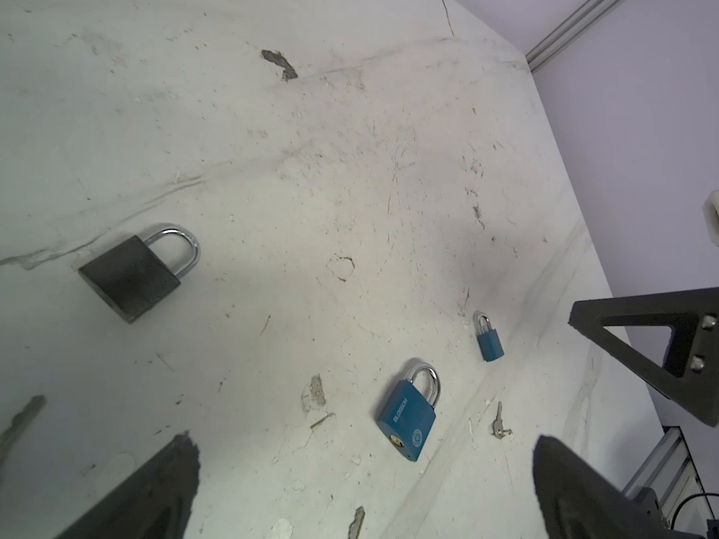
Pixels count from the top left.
### Does dragging the black padlock @ (126, 275) leftward take it away from the middle of the image?
1. yes 2. no
1

### If this photo were rotated 180 degrees, would the small blue padlock @ (406, 418) end up to the right or left of the black padlock @ (126, 275)?
1. right 2. left
2

